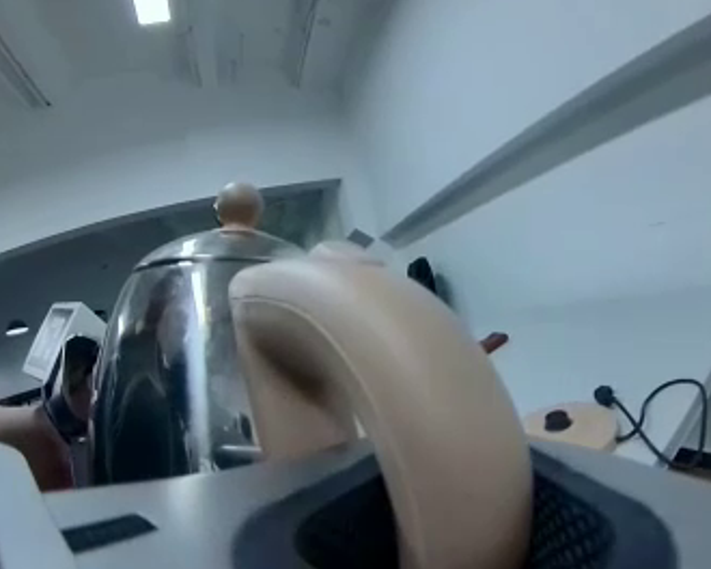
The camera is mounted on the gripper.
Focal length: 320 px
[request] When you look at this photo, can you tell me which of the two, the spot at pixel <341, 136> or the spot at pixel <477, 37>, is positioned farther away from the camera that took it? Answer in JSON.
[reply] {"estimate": "spot at pixel <341, 136>"}
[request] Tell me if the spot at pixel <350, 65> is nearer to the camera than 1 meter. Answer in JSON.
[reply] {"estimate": false}
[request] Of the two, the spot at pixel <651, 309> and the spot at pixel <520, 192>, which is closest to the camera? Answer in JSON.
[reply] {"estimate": "spot at pixel <651, 309>"}
